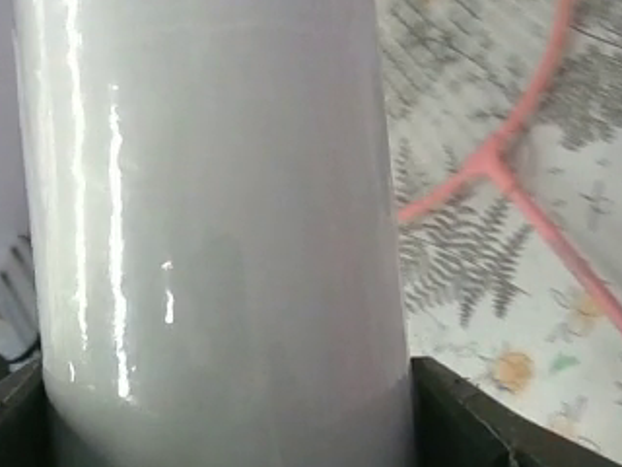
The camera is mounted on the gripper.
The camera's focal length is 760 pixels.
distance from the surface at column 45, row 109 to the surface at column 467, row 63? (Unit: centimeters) About 32.8 centimeters.
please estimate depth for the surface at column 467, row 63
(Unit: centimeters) Roughly 40.7 centimeters from the viewpoint.
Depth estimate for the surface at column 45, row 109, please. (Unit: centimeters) 10.9 centimeters from the camera.
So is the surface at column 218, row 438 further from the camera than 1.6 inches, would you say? Yes
